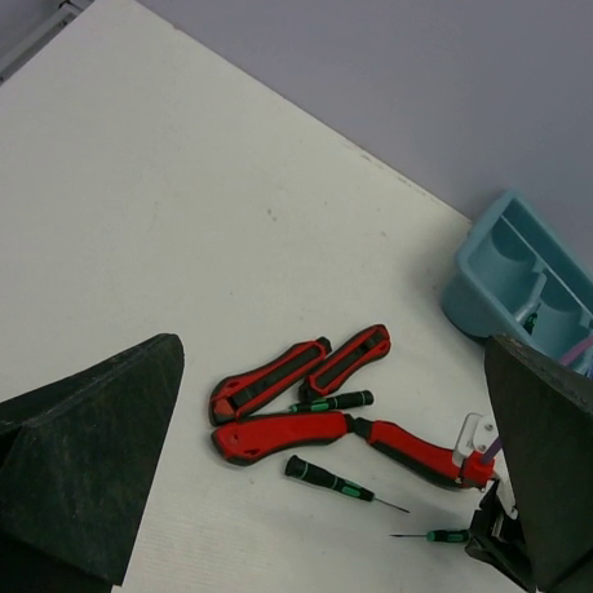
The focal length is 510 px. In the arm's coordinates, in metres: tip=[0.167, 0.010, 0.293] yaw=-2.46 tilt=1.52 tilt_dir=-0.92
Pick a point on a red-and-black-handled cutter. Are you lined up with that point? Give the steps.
Red-and-black-handled cutter: at (243, 393)
Where the gripper would land if lowered straight down: (111, 524)
Error right in the image ≈ 0.080 m
Error up in the image ≈ 0.116 m
Image right, in the arm's axes = (cos(yaw), sin(yaw)) = (cos(-2.46), sin(-2.46)) = (-0.777, -0.630)
Image up, in the arm's axes = (-sin(yaw), cos(yaw)) = (0.630, -0.777)
Move = error right × image right + error up × image up = 0.080 × (-0.777, -0.630) + 0.116 × (0.630, -0.777) = (0.011, -0.141) m
New position = tip + move = (0.167, 0.010) + (0.011, -0.141) = (0.178, -0.131) m
Distance to move = √(0.011² + (-0.141)²) = 0.141 m
Lined up (within 0.02 m)? 0.141 ≥ 0.02, so no
